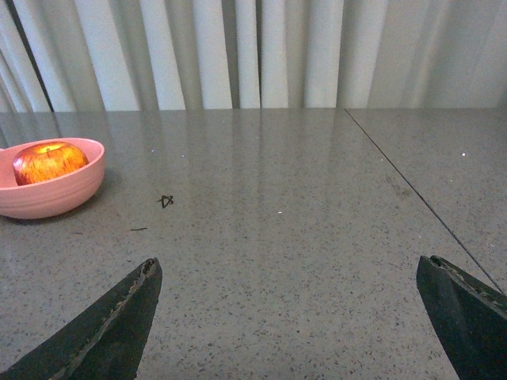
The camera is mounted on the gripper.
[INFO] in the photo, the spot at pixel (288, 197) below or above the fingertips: Above.
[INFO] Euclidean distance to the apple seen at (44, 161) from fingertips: 32.4 cm.
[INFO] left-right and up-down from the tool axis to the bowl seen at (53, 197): Left 20.4 cm, then down 8.6 cm.
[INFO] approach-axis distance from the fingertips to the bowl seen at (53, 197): 18.5 cm.
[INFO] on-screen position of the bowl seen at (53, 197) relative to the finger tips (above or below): Above.
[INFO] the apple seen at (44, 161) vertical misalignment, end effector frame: Down 6.5 cm.
